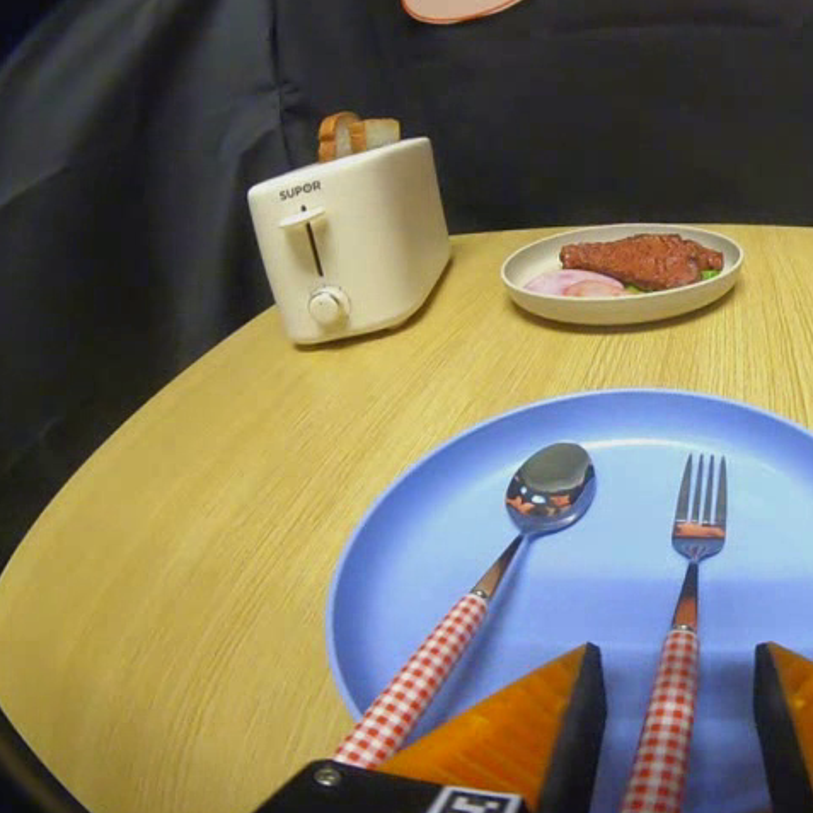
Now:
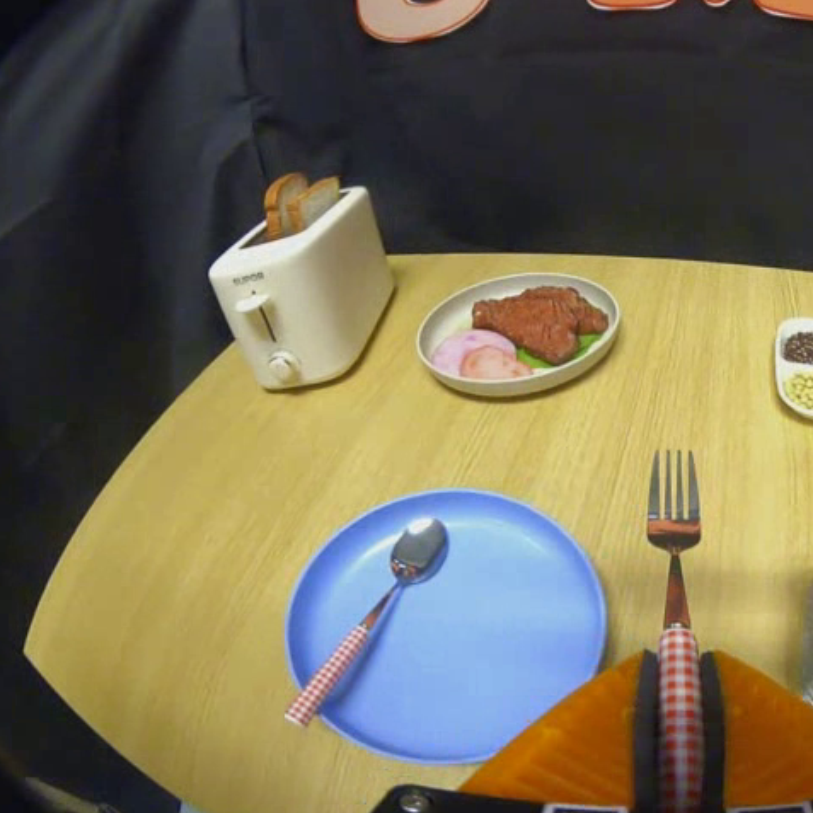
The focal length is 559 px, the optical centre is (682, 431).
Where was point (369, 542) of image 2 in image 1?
[463, 485]
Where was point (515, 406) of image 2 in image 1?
[639, 335]
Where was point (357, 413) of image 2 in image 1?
[424, 359]
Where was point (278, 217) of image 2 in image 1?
[334, 145]
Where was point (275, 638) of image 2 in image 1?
[311, 618]
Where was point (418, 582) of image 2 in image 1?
[555, 528]
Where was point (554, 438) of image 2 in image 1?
[703, 361]
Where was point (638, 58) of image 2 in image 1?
[700, 32]
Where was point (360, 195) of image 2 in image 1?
[422, 142]
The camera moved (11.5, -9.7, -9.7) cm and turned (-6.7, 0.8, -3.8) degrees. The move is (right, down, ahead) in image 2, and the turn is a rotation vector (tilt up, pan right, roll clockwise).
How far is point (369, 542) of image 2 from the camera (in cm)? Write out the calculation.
Same point in image 1: (463, 485)
Lens distortion: too large to triangulate
Estimated depth ≈ 32.9 cm
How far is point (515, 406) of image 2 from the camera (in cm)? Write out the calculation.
Same point in image 1: (639, 335)
Lens distortion: too large to triangulate
Estimated depth ≈ 47.0 cm
